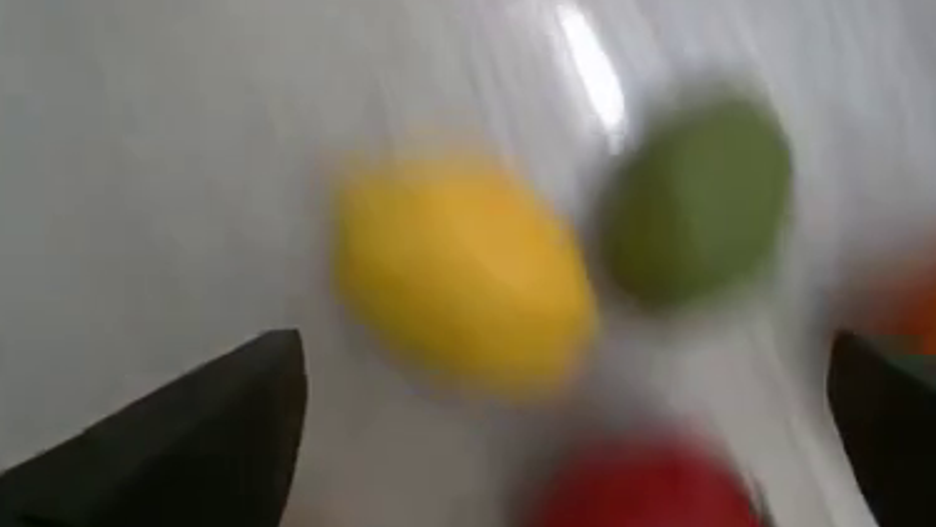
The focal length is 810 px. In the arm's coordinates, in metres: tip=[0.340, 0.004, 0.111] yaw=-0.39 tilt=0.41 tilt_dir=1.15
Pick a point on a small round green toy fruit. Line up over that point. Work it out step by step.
Small round green toy fruit: at (697, 196)
Spot straight below the gripper: (533, 325)
Offset right in the picture ≈ 0.038 m
Offset up in the picture ≈ 0.031 m
Picture right, in the arm's axes = (cos(yaw), sin(yaw)) = (cos(-0.39), sin(-0.39)) = (0.925, -0.380)
Picture up, in the arm's axes = (-sin(yaw), cos(yaw)) = (0.380, 0.925)
Move = offset right · picture right + offset up · picture up = 0.038 · (0.925, -0.380) + 0.031 · (0.380, 0.925) = (0.047, 0.014) m
New position = tip + move = (0.340, 0.004) + (0.047, 0.014) = (0.387, 0.018) m
Distance to move = √(0.047² + 0.014²) = 0.049 m
Lined up before the move (within 0.02 m)? 0.049 ≥ 0.02, so no
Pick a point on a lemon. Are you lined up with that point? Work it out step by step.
Lemon: at (460, 263)
Spot straight below the gripper: (533, 325)
Offset right in the picture ≈ -0.017 m
Offset up in the picture ≈ 0.015 m
Picture right, in the arm's axes = (cos(yaw), sin(yaw)) = (cos(-0.39), sin(-0.39)) = (0.925, -0.380)
Picture up, in the arm's axes = (-sin(yaw), cos(yaw)) = (0.380, 0.925)
Move = offset right · picture right + offset up · picture up = -0.017 · (0.925, -0.380) + 0.015 · (0.380, 0.925) = (-0.010, 0.020) m
New position = tip + move = (0.340, 0.004) + (-0.010, 0.020) = (0.330, 0.024) m
Distance to move = √((-0.010)² + 0.020²) = 0.022 m
Lined up (within 0.02 m)? 0.022 ≥ 0.02, so no
